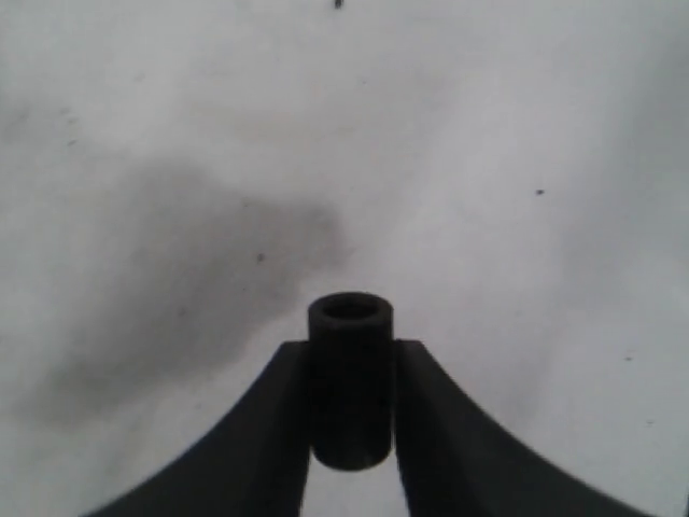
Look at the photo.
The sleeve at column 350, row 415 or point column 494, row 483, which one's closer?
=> point column 494, row 483
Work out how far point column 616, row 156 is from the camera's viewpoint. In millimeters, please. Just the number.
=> 224
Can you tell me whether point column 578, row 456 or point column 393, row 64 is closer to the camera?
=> point column 393, row 64
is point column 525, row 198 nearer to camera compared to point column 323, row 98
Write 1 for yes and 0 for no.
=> 0
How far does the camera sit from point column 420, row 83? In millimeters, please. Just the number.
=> 191
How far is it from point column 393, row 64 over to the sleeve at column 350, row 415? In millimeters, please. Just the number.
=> 126
